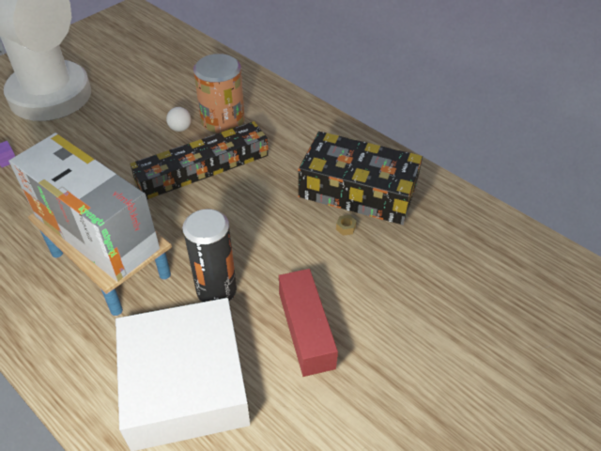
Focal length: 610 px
(1) I need to know: is the box at (359, 177) nearer the camera than pixel (204, 217) is?
Solution: No.
(2) Which is nearer in depth, the can at (219, 92) or pixel (395, 58)?
Solution: The can at (219, 92).
(3) Which is the more distant of the ball at (178, 118) and pixel (439, 296)?
Solution: The ball at (178, 118).
(4) Which of these is closer to the viewer: pixel (549, 116) or pixel (190, 380)?
Solution: Pixel (190, 380).
(5) Say whether pixel (168, 384) is located less than 34 cm from the camera that shot this.
Solution: No.
(6) Tell me how far into the scene pixel (113, 273) sits, measured from the camera.
Solution: 71.2 cm.
